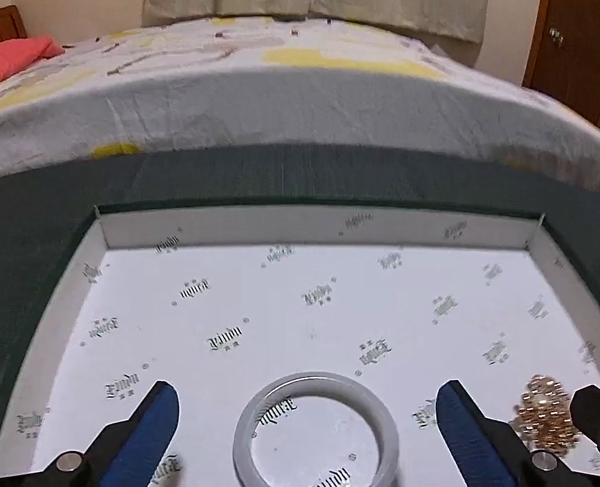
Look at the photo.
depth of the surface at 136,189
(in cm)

The depth is 34.3 cm.

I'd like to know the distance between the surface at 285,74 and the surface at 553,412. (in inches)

Just about 17.0 in.

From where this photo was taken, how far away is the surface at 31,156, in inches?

Estimated at 16.8 in.

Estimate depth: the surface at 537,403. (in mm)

Maybe 144 mm.

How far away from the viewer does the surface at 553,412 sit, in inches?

Approximately 5.4 in.

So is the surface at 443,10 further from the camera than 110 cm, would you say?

yep

